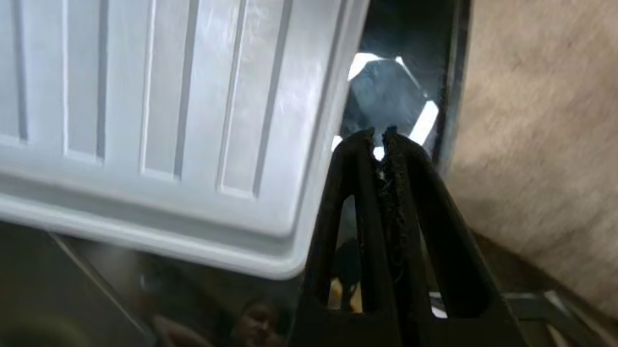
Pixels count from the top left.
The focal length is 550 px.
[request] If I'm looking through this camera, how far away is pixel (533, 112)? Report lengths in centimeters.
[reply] Approximately 62.3 cm.
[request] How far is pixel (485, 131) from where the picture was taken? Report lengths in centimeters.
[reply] Approximately 64.1 cm.
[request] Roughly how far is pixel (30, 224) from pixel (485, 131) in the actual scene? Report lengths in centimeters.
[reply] Approximately 52.5 cm.
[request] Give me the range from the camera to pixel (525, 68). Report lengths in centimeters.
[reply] Approximately 60.2 cm.
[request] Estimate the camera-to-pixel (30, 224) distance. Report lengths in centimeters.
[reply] Approximately 24.0 cm.
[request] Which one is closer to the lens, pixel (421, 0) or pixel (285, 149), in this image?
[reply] Pixel (421, 0).
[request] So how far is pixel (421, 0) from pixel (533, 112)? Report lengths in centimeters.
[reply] Approximately 48.7 cm.
